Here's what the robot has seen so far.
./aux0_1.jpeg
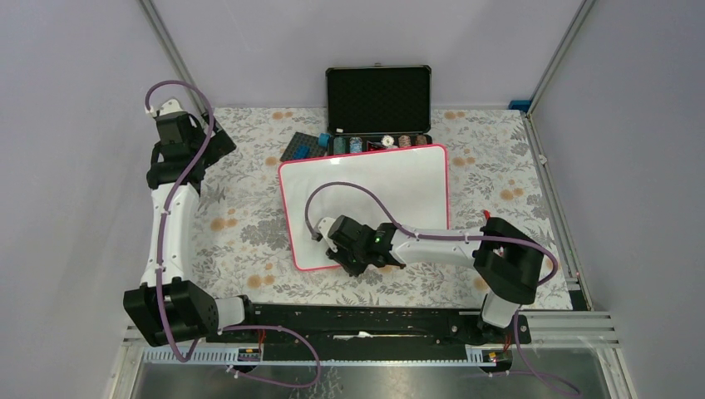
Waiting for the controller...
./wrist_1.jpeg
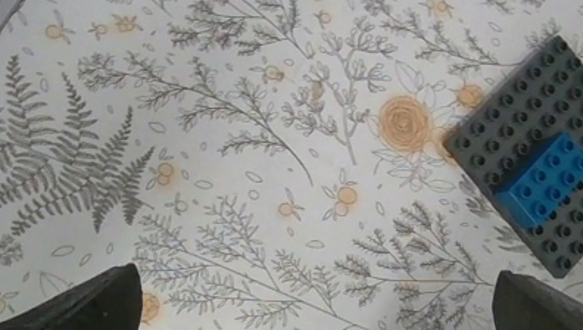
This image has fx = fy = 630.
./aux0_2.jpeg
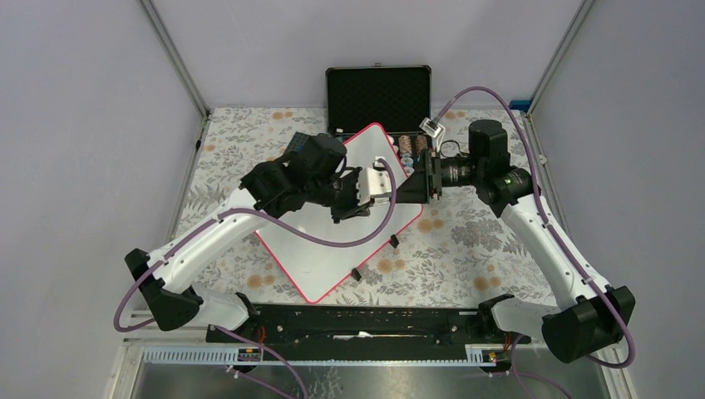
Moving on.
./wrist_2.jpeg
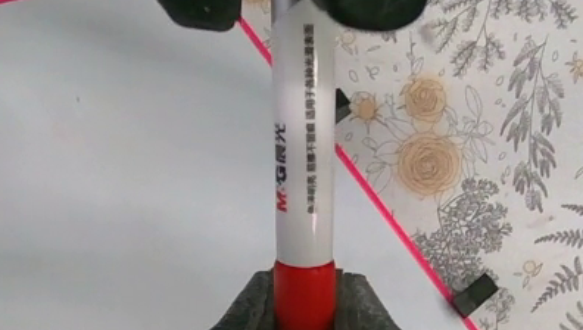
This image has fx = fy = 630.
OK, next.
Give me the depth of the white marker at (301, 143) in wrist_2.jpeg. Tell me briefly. Looks like 0.104 meters.
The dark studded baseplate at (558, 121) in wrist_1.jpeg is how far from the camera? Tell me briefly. 0.452 meters, roughly.
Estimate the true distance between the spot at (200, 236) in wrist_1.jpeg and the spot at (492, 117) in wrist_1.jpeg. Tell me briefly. ~0.217 meters
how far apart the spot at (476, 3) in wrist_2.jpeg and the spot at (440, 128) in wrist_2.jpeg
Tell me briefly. 0.083 meters or so.
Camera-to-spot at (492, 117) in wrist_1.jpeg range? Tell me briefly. That's 0.440 meters.
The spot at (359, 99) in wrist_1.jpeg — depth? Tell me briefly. 0.431 meters from the camera.
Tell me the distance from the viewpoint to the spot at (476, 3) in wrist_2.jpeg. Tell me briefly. It's 0.407 meters away.
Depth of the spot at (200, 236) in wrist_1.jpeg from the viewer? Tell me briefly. The depth is 0.392 meters.
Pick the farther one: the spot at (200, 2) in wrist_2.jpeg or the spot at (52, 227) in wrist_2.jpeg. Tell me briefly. Probably the spot at (52, 227) in wrist_2.jpeg.
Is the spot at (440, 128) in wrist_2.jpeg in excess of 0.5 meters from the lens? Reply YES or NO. NO
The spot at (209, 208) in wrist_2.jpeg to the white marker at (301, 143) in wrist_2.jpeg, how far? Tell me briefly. About 0.234 meters.
